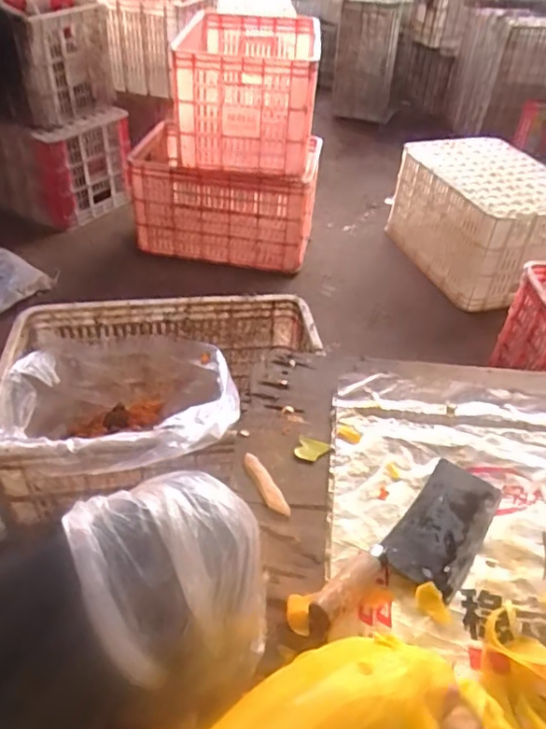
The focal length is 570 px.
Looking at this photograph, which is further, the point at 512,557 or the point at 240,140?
the point at 240,140

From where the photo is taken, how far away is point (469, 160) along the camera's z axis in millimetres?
1658

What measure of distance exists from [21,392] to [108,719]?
2.044 feet

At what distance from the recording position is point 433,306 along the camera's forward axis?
162.5cm

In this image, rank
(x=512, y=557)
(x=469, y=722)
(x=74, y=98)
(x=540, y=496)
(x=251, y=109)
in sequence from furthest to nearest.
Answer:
(x=74, y=98)
(x=251, y=109)
(x=540, y=496)
(x=512, y=557)
(x=469, y=722)

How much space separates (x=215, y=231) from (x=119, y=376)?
0.590 meters

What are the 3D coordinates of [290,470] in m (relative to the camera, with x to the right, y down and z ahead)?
(0.021, 0.125, 0.676)

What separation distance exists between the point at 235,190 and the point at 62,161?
0.551 metres

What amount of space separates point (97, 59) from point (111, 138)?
0.746ft

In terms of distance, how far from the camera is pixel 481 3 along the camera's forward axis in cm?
215.2

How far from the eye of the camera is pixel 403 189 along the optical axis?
1742 millimetres

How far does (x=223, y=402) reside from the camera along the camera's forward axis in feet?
2.768

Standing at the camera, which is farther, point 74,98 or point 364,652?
point 74,98

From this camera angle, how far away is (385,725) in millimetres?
362

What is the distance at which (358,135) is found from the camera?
7.817 ft

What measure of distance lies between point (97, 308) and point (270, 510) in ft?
1.867

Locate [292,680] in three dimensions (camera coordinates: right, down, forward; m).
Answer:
(0.013, 0.215, 0.390)

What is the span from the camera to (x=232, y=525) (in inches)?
19.15

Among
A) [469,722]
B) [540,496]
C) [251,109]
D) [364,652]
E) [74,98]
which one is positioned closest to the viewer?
[469,722]

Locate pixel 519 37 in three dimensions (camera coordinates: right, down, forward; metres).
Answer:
(0.913, -1.211, 2.119)

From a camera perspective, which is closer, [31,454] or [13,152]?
[31,454]

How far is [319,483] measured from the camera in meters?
0.662

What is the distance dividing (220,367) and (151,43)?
1.285m
